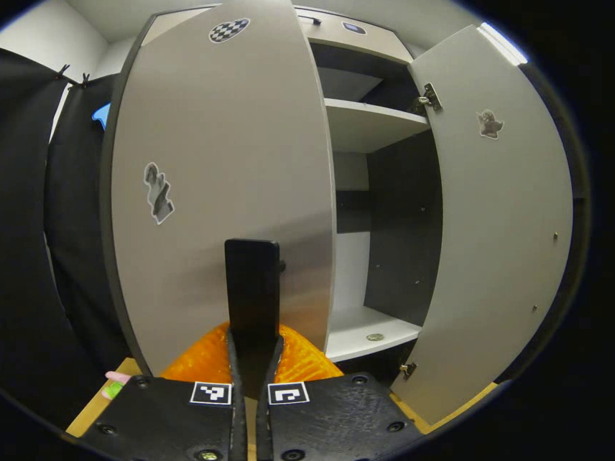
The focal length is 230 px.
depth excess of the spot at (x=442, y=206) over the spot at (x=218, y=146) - 14.6 centimeters
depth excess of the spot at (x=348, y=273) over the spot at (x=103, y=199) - 41.2 centimeters
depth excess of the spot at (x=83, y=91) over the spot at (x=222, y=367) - 30.5 centimeters
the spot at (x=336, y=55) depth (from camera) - 29.6 centimeters
